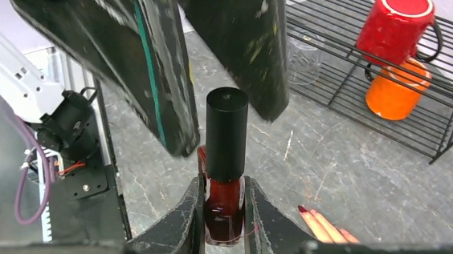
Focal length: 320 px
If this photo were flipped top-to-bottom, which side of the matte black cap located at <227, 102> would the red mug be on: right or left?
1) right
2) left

1

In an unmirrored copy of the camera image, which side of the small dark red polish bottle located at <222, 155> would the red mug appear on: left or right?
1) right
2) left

1

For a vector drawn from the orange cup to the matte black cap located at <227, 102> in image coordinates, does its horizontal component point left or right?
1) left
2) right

1

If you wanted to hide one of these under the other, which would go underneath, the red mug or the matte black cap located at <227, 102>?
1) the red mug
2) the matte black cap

2

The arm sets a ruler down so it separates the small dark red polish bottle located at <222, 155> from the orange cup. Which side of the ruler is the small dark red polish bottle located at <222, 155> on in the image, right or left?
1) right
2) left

2

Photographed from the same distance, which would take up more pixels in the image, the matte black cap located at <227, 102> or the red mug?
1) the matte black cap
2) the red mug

2

